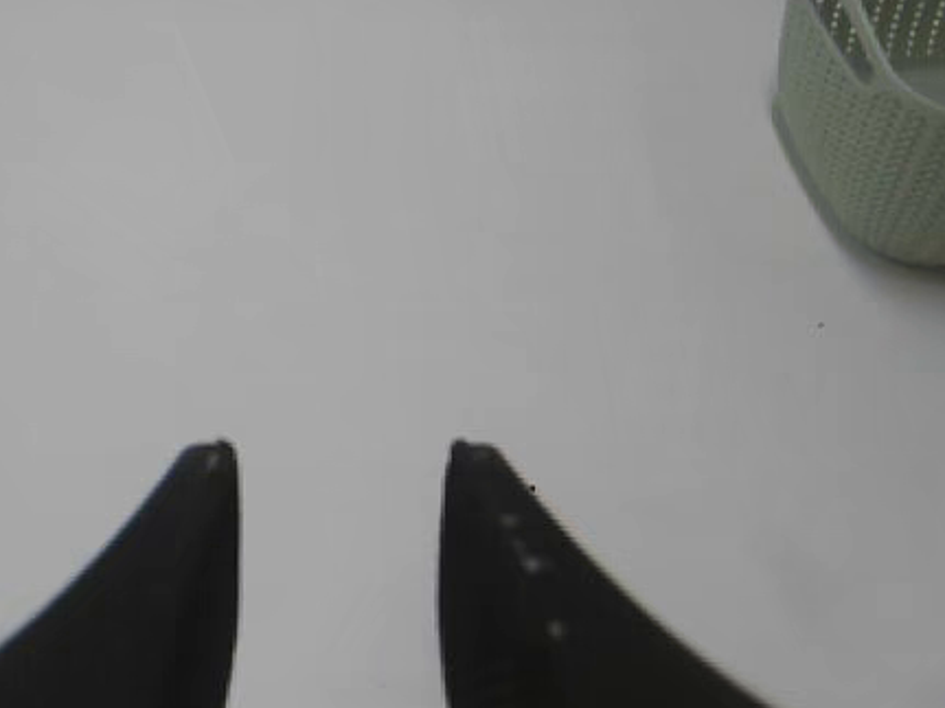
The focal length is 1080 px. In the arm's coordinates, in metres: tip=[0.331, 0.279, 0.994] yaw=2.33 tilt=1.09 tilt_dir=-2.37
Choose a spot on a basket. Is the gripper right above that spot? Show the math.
Basket: at (908, 161)
Spot straight below the gripper: below the image
Offset right in the image ≈ 0.207 m
Offset up in the image ≈ 0.231 m
Image right, in the arm's axes = (cos(yaw), sin(yaw)) = (cos(2.33), sin(2.33)) = (-0.688, 0.725)
Image up, in the arm's axes = (-sin(yaw), cos(yaw)) = (-0.725, -0.688)
Move = offset right * image right + offset up * image up = 0.207 * (-0.688, 0.725) + 0.231 * (-0.725, -0.688) = (-0.310, -0.009) m
Goal = tip + move = (0.331, 0.279) + (-0.310, -0.009) = (0.021, 0.270) m
Length of the move = sqrt((-0.310)^2 + (-0.009)^2) = 0.310 m
Lined up (within 0.02 m)? 0.310 >= 0.02, so no
